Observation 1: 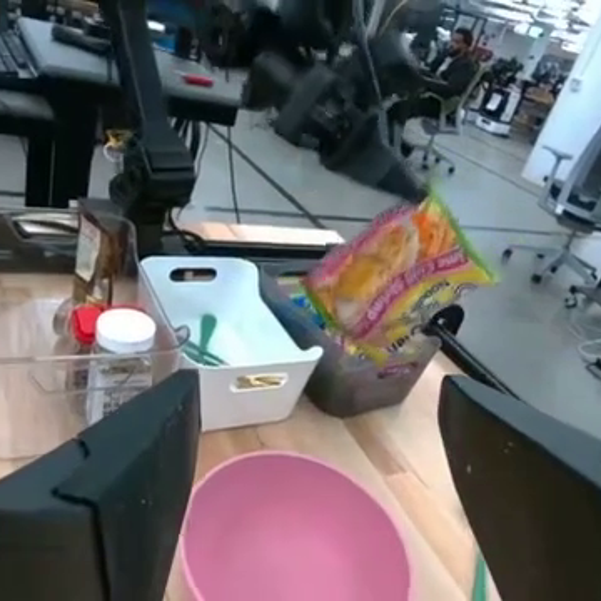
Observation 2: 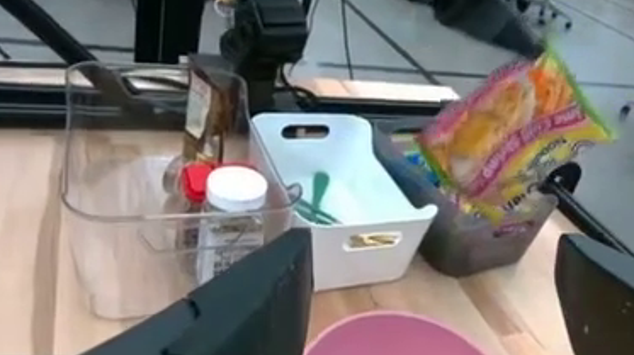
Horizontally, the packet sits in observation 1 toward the right.
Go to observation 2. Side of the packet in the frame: right.
